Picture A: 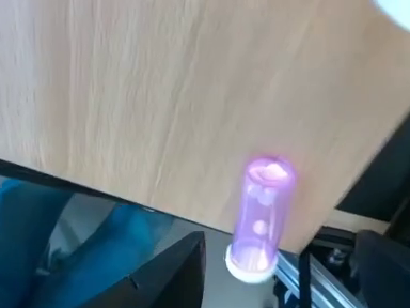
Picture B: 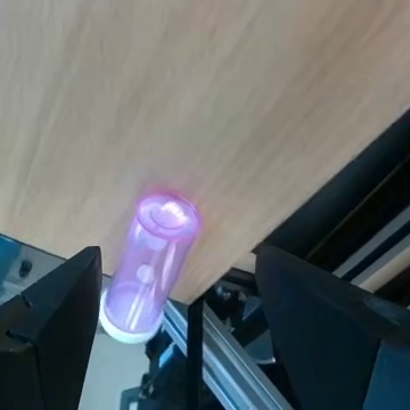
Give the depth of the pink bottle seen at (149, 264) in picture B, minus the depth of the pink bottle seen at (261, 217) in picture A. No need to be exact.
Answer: -31 millimeters
